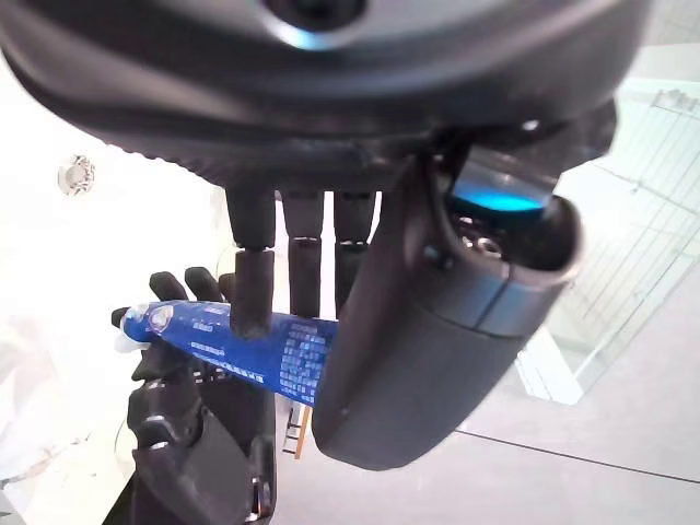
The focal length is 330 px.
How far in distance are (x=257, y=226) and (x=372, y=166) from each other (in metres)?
0.084

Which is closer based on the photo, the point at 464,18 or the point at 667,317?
the point at 464,18

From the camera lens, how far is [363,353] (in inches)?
2.40

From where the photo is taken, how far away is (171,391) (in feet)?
0.565

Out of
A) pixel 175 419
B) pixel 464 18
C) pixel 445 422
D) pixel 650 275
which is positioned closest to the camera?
pixel 464 18

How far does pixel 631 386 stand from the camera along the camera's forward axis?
759 millimetres

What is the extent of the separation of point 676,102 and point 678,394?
2.094 feet

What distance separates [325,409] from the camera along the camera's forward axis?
7.8 cm

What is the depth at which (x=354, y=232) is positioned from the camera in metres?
0.139

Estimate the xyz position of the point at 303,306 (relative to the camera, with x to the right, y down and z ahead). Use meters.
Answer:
(-0.021, 0.015, 0.151)

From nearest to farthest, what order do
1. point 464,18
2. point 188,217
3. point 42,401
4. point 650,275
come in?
point 464,18, point 42,401, point 188,217, point 650,275

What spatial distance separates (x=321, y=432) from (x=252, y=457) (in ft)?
0.526

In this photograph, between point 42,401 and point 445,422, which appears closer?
point 445,422

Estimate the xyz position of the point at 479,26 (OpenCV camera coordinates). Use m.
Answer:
(0.014, -0.027, 0.036)

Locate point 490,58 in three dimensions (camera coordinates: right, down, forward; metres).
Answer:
(0.016, -0.025, 0.037)

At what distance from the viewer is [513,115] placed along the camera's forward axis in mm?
44

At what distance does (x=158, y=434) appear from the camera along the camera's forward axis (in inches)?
6.42

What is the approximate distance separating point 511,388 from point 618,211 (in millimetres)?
457

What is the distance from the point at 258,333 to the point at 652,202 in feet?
2.636

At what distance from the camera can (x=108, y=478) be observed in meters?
0.434

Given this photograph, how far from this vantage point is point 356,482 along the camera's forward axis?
0.936 m

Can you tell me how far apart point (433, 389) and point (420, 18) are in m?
0.053

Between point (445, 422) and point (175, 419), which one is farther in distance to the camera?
point (175, 419)
